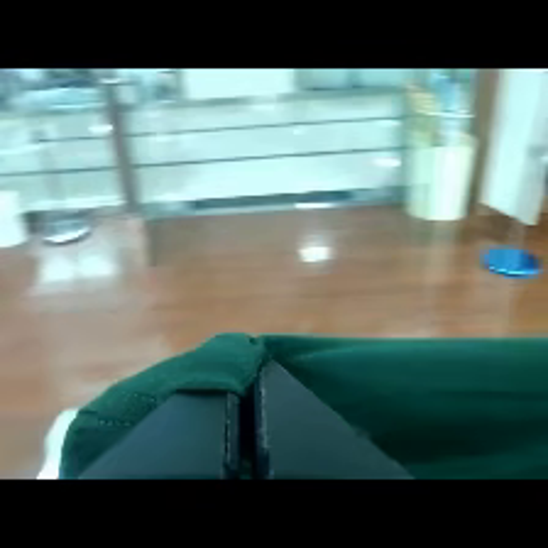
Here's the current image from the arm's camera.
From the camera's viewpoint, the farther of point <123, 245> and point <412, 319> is point <123, 245>.
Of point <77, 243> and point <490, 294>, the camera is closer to point <490, 294>.
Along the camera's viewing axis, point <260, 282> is 1.24 m out.
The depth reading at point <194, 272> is 1.29 m.
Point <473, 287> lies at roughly 1.19 m from the camera.
